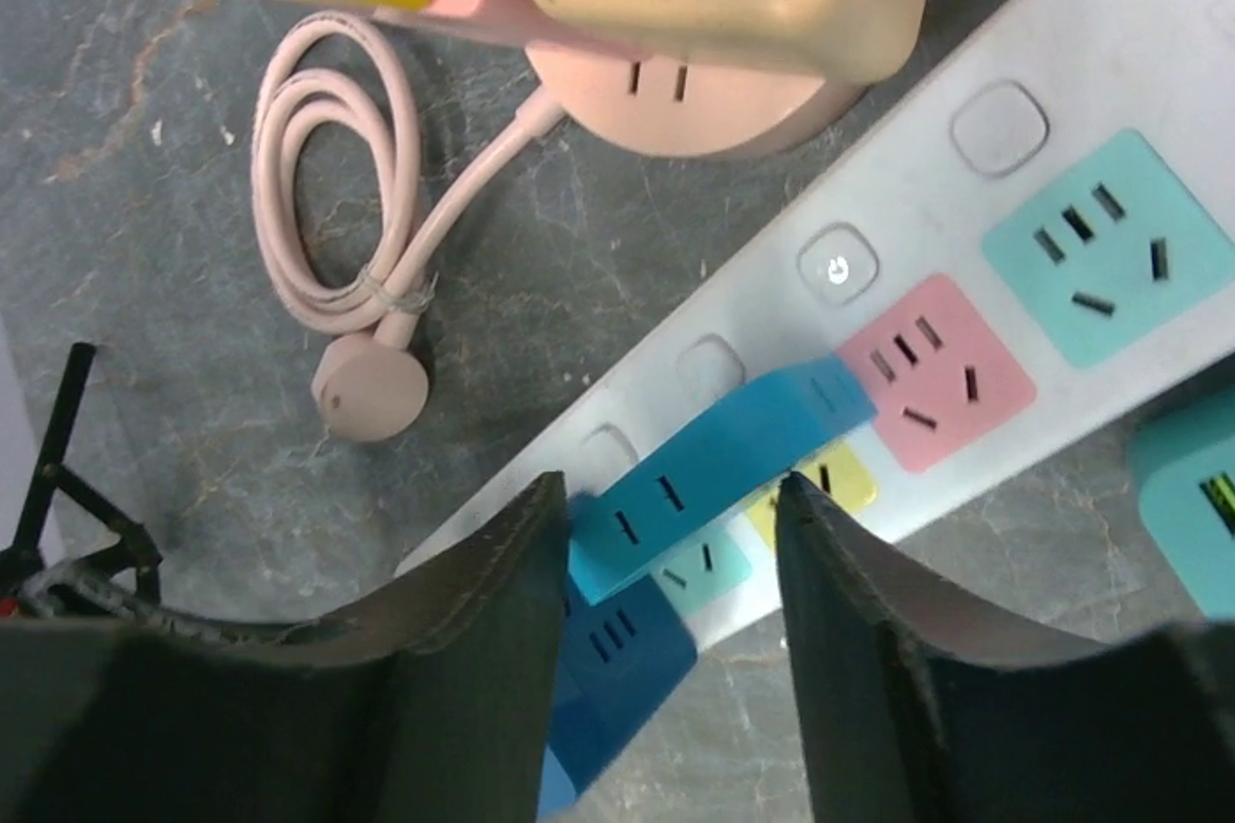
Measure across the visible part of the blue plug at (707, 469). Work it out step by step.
True span ≈ 1.7 cm
Edge pixels: (681, 432), (732, 505)
Span in pixels = √((732 − 681)² + (505 − 432)²) = 89 px
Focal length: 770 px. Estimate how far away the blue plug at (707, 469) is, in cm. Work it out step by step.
Depth = focal length × true span / span in pixels = 770 × 1.7 / 89 = 14.7 cm
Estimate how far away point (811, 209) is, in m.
0.17
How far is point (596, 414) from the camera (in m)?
0.21
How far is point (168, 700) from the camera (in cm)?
3.8
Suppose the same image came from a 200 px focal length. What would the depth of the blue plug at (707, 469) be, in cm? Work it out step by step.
Depth = focal length × true span / span in pixels = 200 × 1.7 / 89 = 3.8 cm
